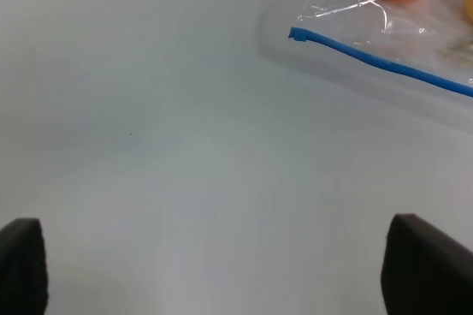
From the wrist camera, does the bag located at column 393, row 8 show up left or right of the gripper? The bag located at column 393, row 8? right.
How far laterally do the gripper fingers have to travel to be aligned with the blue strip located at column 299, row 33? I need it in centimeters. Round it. Just about 8 centimeters to the right.
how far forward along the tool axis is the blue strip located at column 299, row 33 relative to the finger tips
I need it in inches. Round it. Roughly 14 inches ahead of the tips.
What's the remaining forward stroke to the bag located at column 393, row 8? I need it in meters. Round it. Approximately 0.40 meters.
